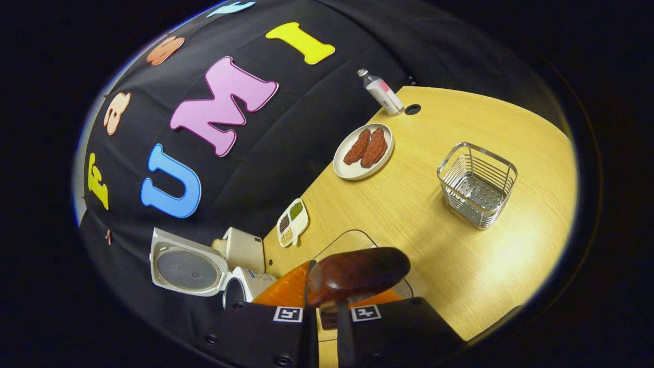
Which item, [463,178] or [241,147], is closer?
[463,178]

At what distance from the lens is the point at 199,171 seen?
525mm

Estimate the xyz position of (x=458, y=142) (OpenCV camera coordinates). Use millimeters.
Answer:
(276, -101, 269)

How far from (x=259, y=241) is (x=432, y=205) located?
0.65m

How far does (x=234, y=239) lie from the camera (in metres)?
0.54

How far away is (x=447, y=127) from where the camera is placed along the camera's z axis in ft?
1.00

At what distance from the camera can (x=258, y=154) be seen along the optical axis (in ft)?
1.95

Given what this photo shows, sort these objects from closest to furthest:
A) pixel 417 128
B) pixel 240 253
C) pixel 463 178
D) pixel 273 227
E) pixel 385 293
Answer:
pixel 385 293, pixel 463 178, pixel 417 128, pixel 240 253, pixel 273 227

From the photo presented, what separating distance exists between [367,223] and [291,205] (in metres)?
0.35

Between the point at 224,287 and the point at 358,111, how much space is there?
884 mm

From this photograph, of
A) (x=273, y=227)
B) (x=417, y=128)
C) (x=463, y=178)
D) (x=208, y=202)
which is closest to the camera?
(x=463, y=178)

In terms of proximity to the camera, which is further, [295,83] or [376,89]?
[295,83]

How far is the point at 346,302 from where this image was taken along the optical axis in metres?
0.07

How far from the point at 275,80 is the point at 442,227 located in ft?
2.25

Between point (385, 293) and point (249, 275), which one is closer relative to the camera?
point (385, 293)

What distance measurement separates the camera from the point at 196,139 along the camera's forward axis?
474mm

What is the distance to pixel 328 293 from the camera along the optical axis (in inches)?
2.37

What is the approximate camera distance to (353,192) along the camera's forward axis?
446 mm

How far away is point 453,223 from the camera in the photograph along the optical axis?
0.707ft

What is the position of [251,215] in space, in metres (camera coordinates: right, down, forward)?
(-0.334, 0.160, 0.691)

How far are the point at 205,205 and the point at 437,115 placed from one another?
0.90m

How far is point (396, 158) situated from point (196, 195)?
0.74 meters

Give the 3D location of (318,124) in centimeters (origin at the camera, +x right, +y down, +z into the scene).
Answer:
(-3.4, -26.2, 62.3)
